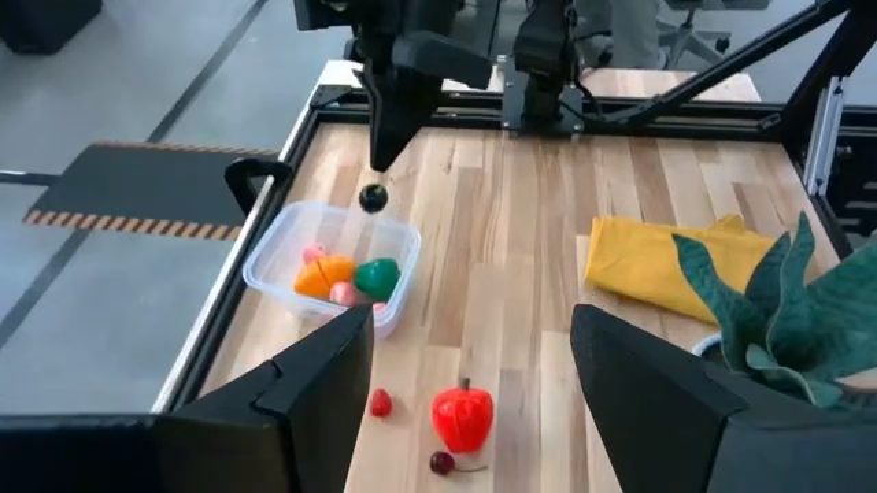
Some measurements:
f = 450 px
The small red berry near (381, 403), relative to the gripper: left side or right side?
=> From the hand's current position, the small red berry near (381, 403) is to the left.
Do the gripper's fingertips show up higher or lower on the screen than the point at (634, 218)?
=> The gripper's fingertips are lower in the camera image.
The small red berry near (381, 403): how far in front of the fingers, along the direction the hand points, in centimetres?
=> Looking down the gripper's axis, the fingertips are behind the small red berry near (381, 403) by 26.9 centimetres.
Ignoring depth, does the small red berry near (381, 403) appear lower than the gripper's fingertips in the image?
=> Yes.
